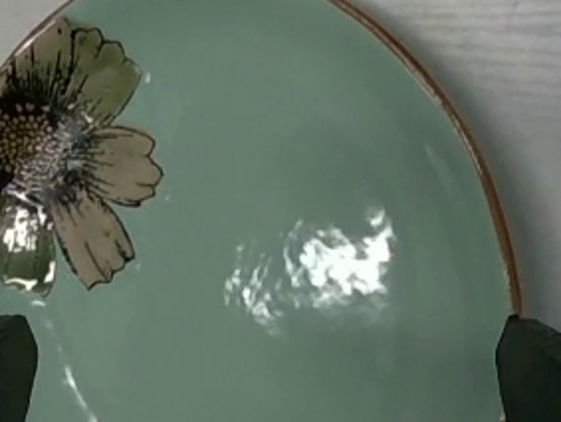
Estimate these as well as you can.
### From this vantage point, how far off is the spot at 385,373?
about 22.2 cm

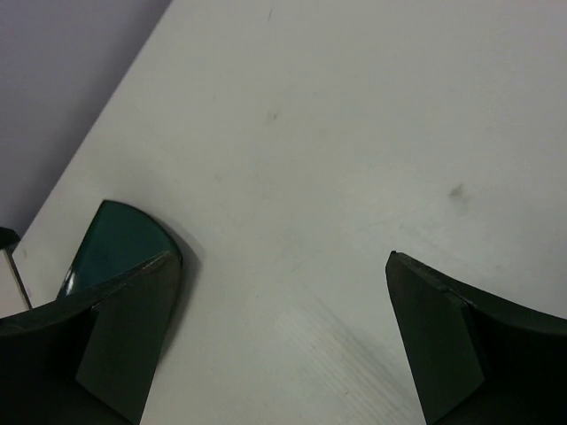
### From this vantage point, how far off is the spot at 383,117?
about 30.0 cm

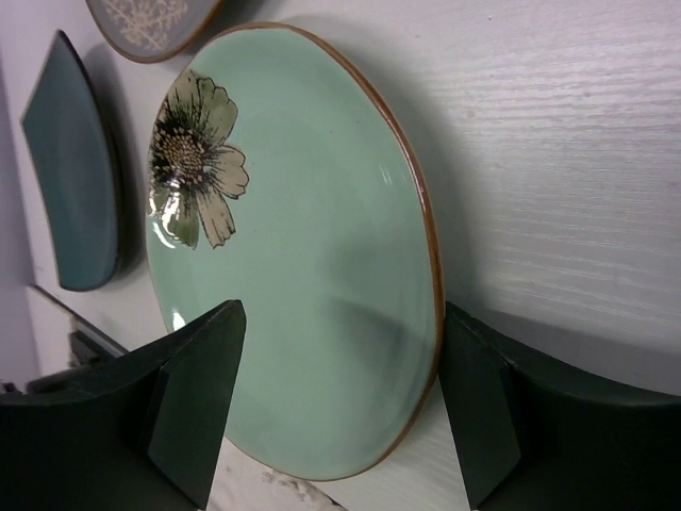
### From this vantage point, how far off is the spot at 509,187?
about 12.6 cm

